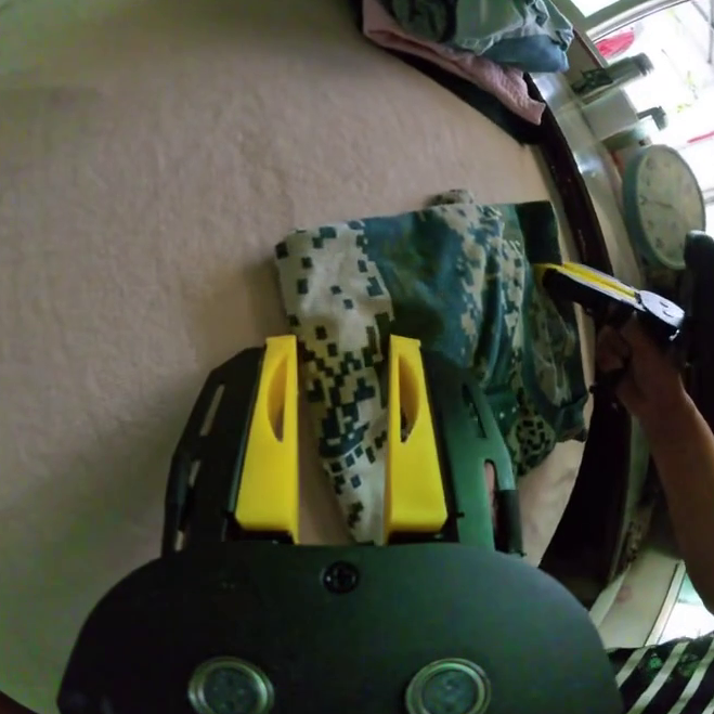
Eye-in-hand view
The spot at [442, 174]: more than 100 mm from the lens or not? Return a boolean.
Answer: true
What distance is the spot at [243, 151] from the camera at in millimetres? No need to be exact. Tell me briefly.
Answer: 168 mm.
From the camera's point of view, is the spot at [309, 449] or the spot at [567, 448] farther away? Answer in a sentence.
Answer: It's the spot at [567, 448].
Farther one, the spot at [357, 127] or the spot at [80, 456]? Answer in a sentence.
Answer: The spot at [357, 127] is further.
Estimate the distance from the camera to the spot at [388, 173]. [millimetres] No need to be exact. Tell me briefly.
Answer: About 229 mm from the camera.
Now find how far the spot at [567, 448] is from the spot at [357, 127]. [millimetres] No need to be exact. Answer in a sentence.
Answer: I'd say 487 mm.
